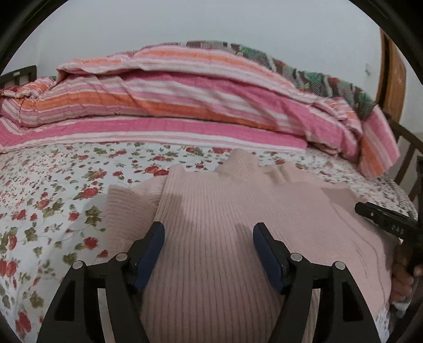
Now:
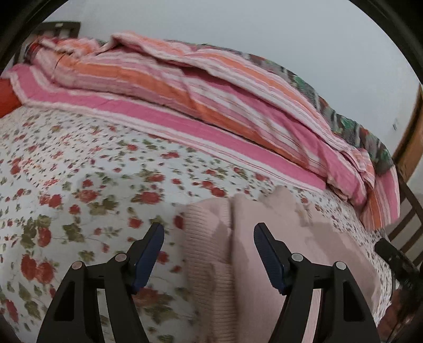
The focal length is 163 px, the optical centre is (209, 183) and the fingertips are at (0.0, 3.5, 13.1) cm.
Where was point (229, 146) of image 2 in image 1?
[181, 130]
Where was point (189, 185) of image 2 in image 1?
[131, 174]
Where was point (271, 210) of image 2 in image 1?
[227, 177]
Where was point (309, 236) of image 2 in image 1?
[291, 198]
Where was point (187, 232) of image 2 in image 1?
[107, 215]
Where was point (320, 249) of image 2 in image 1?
[308, 211]
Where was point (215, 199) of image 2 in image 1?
[150, 178]
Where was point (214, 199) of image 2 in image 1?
[149, 180]
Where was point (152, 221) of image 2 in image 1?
[89, 212]
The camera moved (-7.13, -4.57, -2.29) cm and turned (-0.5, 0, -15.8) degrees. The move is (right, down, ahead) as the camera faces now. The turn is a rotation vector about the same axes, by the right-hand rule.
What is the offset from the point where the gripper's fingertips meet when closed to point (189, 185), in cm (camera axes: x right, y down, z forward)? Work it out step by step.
In image 1: (131, 174)
Lens distortion: too large to triangulate
Estimated depth ~ 22.5 cm
Right of the camera = (x - centre x) * depth / focal length = (189 - 209) * 22.5 / 163 = -2.8 cm
Down from the camera = (y - centre y) * depth / focal length = (185 - 183) * 22.5 / 163 = 0.3 cm
Offset = (right, down, depth) - fingertips = (-2.8, 0.3, 22.5) - (0.0, 3.5, 13.1) = (-2.8, -3.2, 9.4) cm
Between the fingers? no
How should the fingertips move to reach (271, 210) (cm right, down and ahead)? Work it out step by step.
In image 1: (227, 177)
Lens distortion: too large to triangulate
Estimated depth ~ 22.9 cm
Right of the camera ~ 9.4 cm
Down from the camera ~ 4.0 cm
Offset = (right, down, depth) - fingertips = (9.4, 4.0, 22.9) - (0.0, 3.5, 13.1) = (9.4, 0.5, 9.8) cm
Between the fingers? no
